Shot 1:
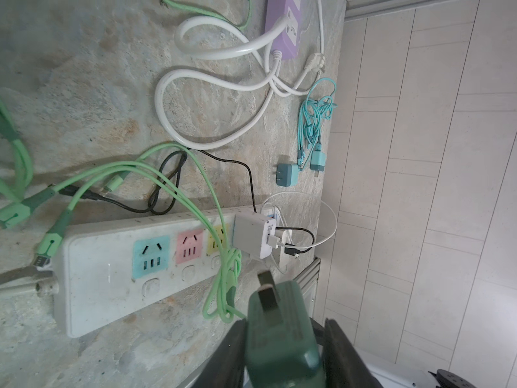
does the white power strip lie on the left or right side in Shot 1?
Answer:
left
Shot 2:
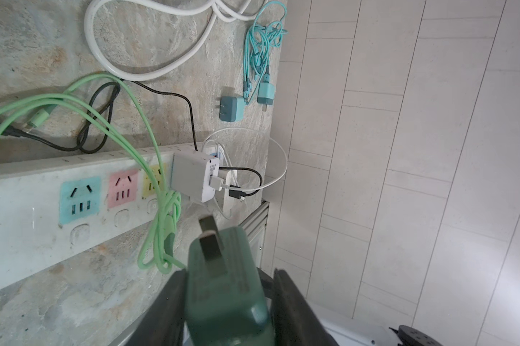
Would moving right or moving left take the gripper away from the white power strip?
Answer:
right
